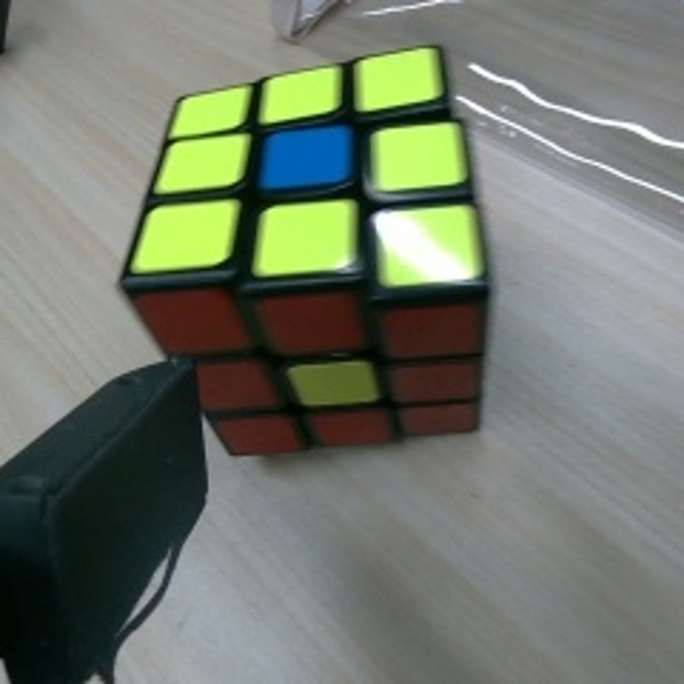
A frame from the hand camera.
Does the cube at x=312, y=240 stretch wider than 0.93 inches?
Yes.

